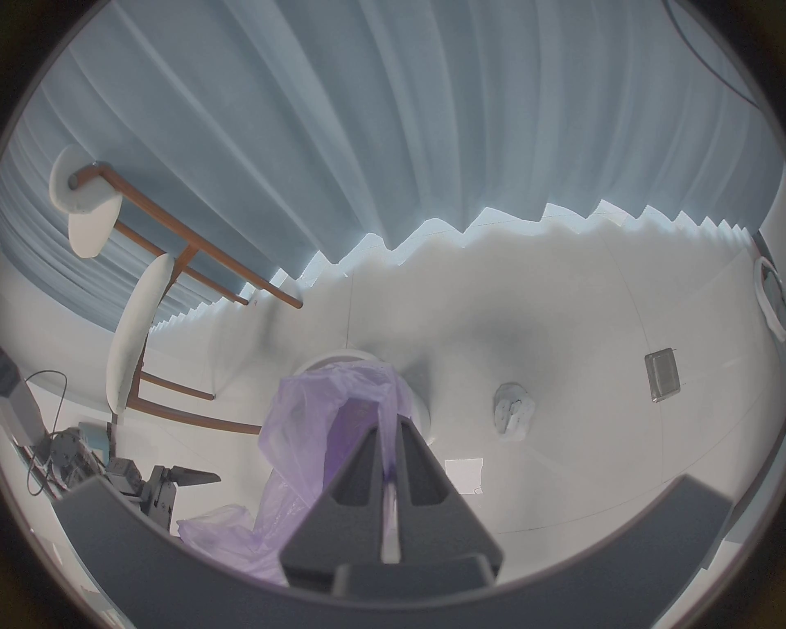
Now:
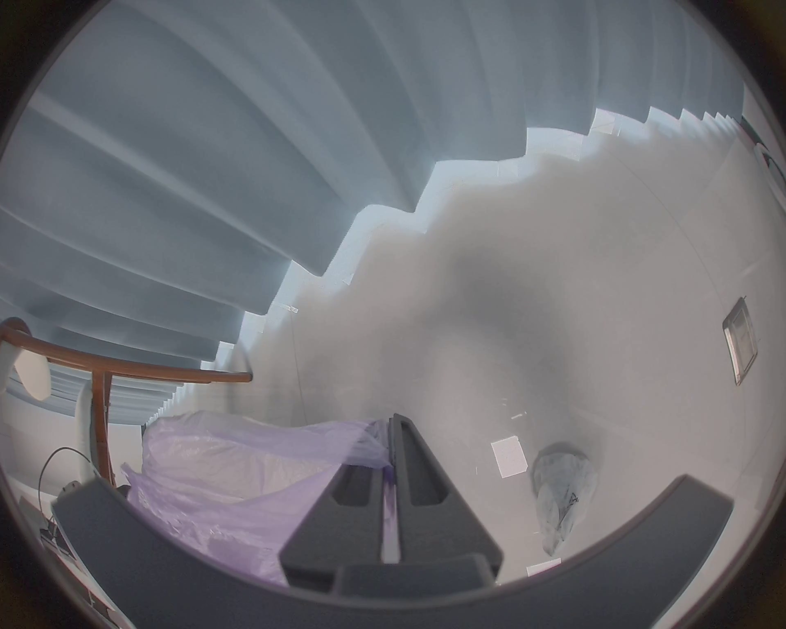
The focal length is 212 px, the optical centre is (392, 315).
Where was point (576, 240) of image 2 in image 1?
[552, 278]
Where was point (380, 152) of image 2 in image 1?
[460, 194]
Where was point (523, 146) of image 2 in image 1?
[541, 215]
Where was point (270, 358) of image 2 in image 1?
[325, 295]
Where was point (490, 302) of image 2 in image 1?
[492, 296]
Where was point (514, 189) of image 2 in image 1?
[526, 239]
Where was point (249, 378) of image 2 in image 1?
[299, 306]
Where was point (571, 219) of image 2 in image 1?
[553, 265]
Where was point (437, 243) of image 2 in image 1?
[470, 255]
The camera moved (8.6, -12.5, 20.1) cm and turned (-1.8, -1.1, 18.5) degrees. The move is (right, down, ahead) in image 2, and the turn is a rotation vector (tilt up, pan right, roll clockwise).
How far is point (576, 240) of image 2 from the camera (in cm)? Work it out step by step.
Match in image 1: (552, 278)
Lens distortion: too large to triangulate
Estimated depth ≈ 24.9 cm
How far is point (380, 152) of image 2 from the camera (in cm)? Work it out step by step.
Match in image 1: (460, 194)
Lens distortion: too large to triangulate
Estimated depth ≈ 24.0 cm
